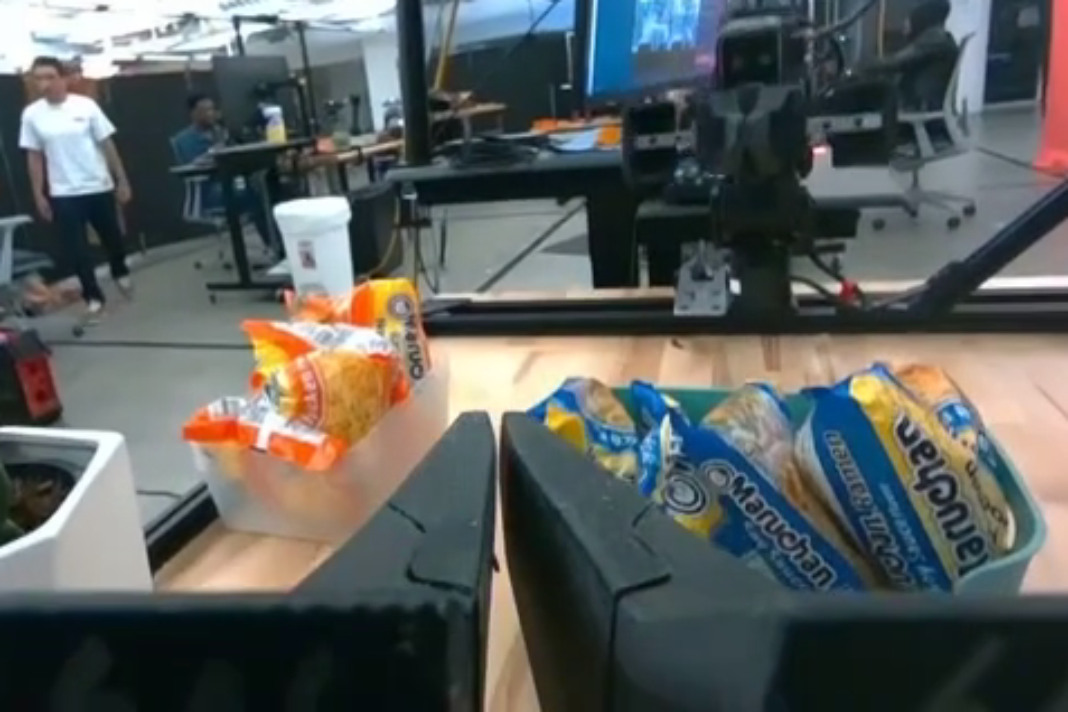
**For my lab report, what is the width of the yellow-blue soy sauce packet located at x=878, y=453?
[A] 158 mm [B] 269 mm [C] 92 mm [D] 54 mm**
D

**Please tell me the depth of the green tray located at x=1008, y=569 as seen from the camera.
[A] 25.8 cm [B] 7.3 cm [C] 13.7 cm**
A

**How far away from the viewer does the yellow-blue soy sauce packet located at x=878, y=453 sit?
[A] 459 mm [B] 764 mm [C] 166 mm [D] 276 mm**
D

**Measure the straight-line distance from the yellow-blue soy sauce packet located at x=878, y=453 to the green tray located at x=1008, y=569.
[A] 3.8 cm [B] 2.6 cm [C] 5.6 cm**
C

